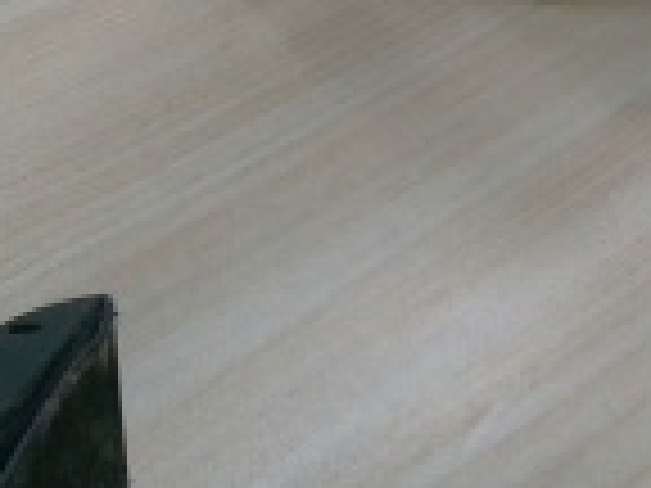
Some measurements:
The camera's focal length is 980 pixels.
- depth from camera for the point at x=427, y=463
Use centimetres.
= 13.6
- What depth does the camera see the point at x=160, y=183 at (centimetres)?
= 16.3
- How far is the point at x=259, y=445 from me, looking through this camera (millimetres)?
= 137
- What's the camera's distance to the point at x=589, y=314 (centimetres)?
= 15.2
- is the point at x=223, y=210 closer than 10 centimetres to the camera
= no
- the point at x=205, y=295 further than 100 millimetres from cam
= yes
